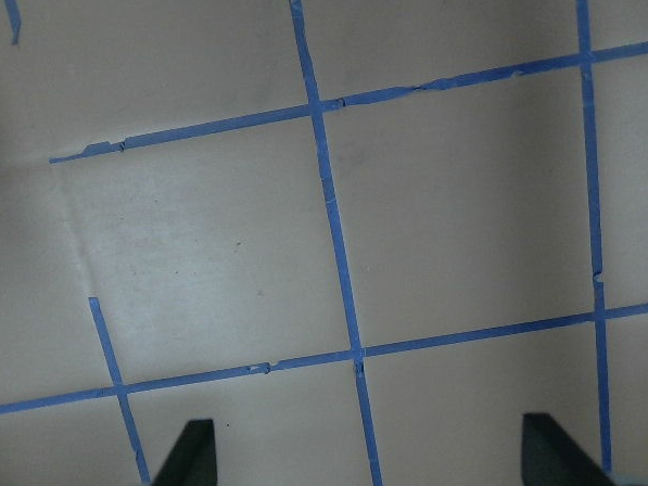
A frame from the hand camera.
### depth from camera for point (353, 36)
43.8 cm

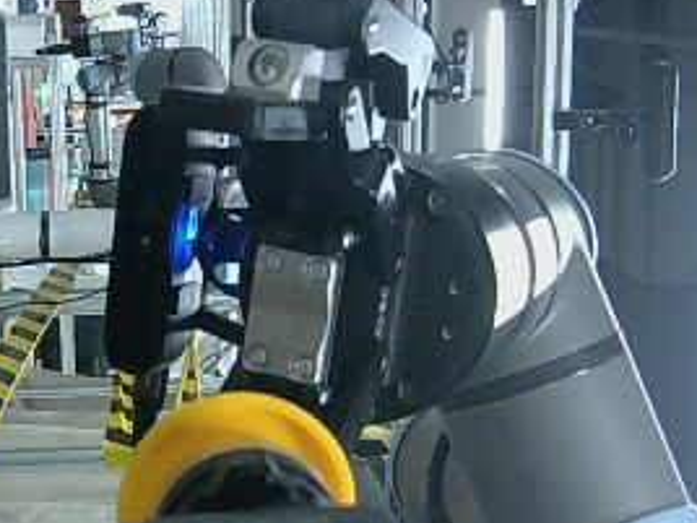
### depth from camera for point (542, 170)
48.2 cm

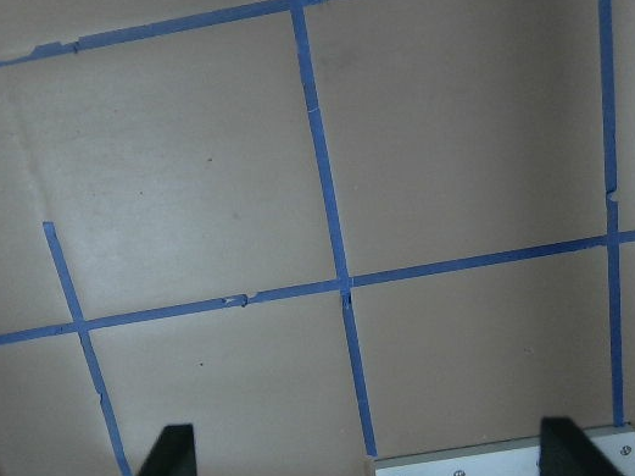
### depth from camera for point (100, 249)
50.6 cm

